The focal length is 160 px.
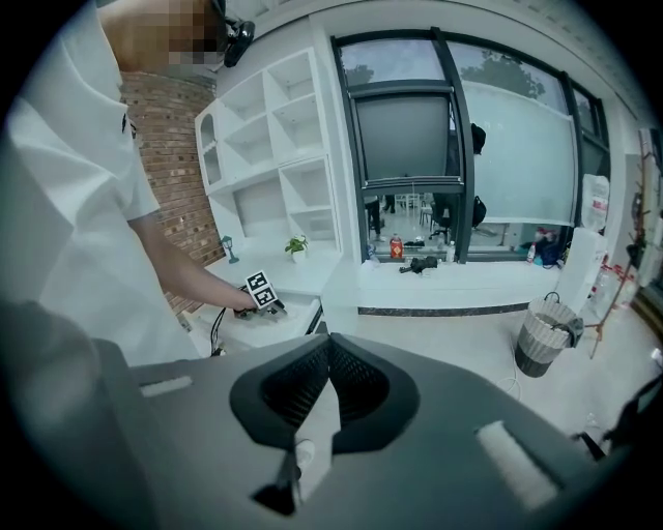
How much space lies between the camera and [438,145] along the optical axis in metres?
0.95

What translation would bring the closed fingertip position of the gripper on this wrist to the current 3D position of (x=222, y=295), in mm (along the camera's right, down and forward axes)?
(-309, 54, 286)

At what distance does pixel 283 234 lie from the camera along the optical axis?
1.25 metres

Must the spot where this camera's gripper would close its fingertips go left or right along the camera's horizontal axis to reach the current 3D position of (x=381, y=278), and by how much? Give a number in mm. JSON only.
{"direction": "right", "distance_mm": 417}

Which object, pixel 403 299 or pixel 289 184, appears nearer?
pixel 289 184

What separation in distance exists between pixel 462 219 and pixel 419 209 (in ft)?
1.25

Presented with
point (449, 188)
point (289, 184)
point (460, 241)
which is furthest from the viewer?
point (460, 241)

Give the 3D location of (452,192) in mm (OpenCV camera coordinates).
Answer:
(948, -526, 1005)

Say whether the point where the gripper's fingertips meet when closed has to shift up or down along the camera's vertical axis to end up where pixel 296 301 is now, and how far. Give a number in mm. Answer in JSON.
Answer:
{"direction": "down", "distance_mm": 138}

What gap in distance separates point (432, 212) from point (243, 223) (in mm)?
1697

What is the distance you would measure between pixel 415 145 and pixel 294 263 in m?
1.29

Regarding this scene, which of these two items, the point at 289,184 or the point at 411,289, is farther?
the point at 411,289

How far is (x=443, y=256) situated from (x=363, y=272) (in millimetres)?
768

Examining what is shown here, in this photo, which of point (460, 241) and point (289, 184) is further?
point (460, 241)

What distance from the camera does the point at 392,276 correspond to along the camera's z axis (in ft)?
4.09

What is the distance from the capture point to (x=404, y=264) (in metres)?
1.32

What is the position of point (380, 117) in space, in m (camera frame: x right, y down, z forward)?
(0.393, -1.138, 0.979)

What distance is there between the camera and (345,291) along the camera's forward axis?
88.1 centimetres

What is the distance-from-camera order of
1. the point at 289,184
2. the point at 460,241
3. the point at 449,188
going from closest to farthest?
the point at 289,184 → the point at 449,188 → the point at 460,241

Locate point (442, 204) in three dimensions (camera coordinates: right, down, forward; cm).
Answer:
(95.1, -46.5, 114.3)

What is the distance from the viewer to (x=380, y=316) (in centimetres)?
133.9

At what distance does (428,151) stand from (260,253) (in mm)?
1523

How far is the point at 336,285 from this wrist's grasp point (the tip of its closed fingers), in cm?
61.8

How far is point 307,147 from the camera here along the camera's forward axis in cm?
87.9

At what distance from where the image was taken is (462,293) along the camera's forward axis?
39.87 inches

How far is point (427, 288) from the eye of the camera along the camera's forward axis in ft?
3.56

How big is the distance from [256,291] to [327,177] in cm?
59.5
